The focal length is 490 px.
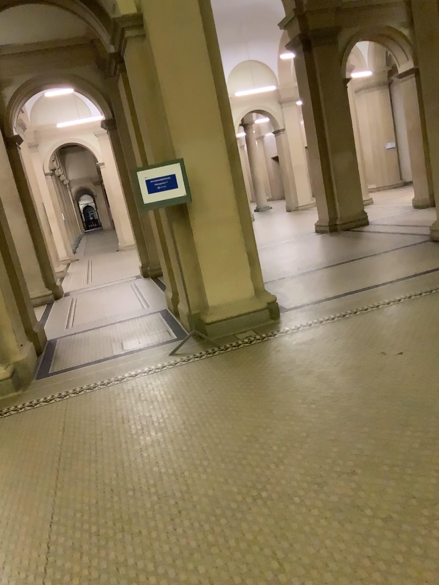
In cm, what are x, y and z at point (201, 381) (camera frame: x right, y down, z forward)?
(-14, 77, 392)

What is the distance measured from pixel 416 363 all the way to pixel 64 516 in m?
2.43

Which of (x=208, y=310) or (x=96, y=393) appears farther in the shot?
(x=208, y=310)

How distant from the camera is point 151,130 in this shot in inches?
196

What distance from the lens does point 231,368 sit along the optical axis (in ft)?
13.4

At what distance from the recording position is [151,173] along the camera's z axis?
15.0 ft

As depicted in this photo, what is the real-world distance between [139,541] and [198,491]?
39 centimetres

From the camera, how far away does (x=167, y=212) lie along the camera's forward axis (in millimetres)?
4918

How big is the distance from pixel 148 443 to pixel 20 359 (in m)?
2.31

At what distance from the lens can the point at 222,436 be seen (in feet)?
9.75

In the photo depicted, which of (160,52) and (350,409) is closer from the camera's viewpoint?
(350,409)

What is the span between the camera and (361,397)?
3.07 metres

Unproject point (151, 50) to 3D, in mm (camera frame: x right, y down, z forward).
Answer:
(-639, -2236, 4598)

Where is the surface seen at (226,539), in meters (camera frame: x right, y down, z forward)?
(0.03, 1.09, 2.09)

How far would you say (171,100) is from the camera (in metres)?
4.70

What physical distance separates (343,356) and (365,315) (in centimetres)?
98

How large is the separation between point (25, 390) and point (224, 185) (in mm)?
2756

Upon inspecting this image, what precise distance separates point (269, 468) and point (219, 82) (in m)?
3.82

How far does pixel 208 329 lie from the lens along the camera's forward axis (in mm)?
4797

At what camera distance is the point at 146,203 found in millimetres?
4652

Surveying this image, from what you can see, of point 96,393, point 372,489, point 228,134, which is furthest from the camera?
point 228,134

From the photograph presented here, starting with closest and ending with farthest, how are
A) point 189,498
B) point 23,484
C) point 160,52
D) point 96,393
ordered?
1. point 189,498
2. point 23,484
3. point 96,393
4. point 160,52

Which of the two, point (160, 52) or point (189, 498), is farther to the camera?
point (160, 52)
